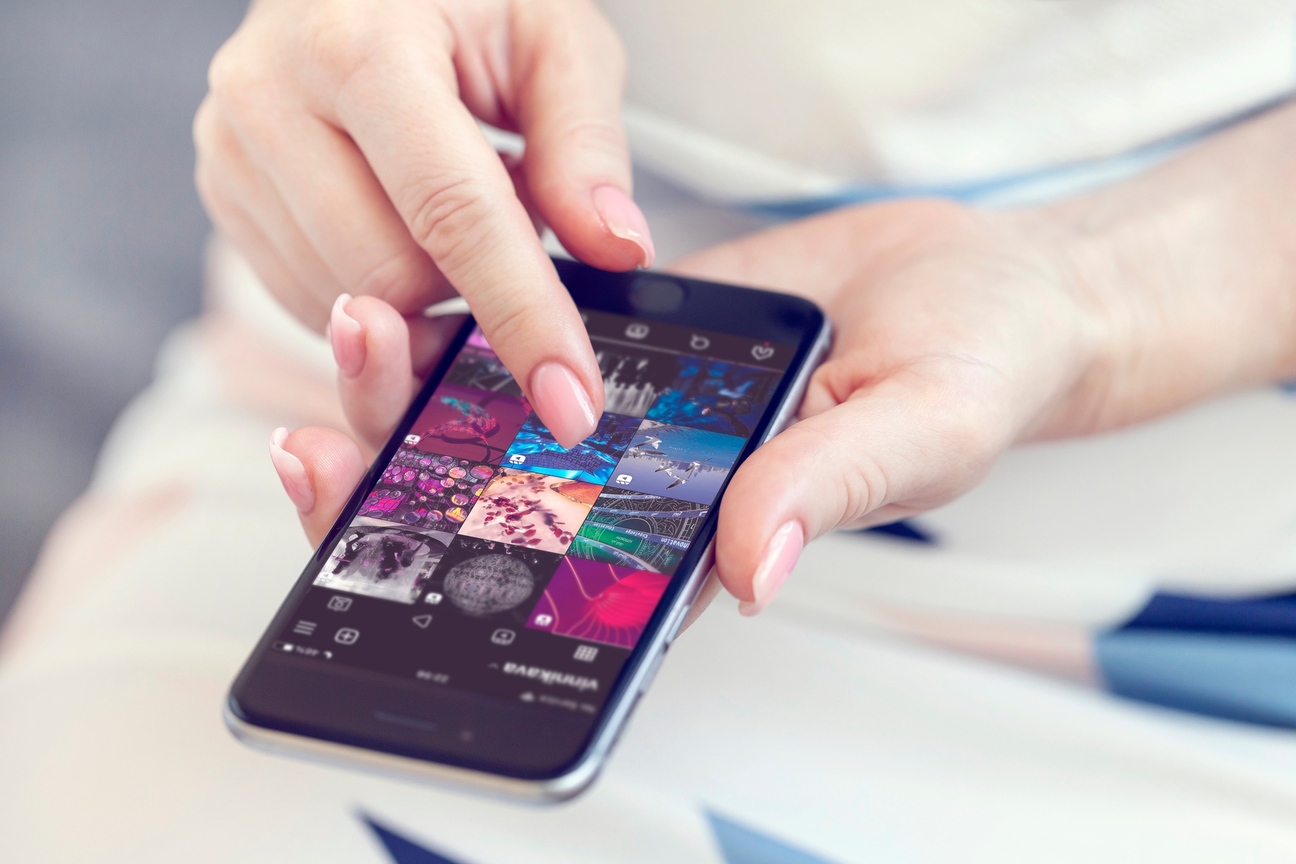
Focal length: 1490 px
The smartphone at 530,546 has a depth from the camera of 31cm.
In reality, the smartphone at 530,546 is 7cm wide.
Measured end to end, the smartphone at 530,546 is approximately 13cm.
